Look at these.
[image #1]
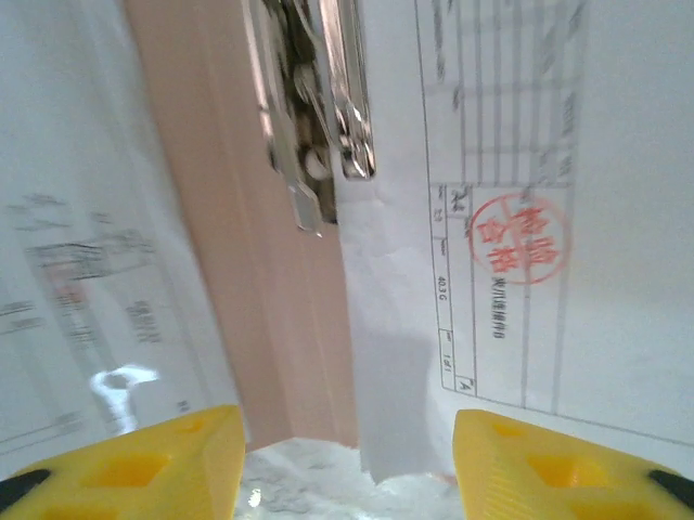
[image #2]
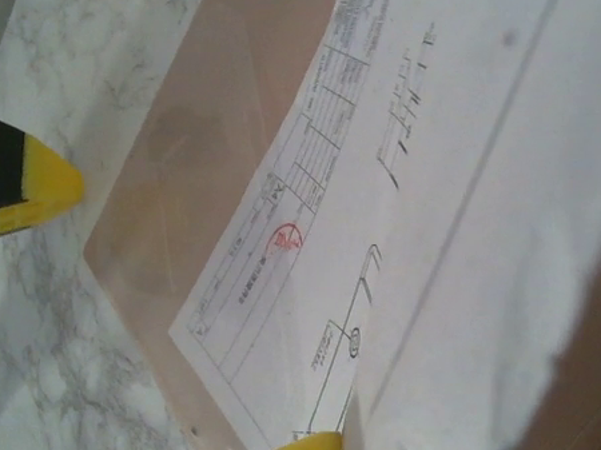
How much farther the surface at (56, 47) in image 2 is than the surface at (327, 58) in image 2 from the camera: 0.20 m.
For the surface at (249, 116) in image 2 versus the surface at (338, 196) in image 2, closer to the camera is the surface at (338, 196) in image 2.
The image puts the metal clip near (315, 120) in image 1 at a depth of 0.12 m.
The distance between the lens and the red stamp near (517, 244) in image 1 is 0.11 m.
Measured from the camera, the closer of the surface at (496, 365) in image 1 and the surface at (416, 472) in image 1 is the surface at (496, 365) in image 1.
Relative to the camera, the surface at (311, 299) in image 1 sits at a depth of 0.15 m.
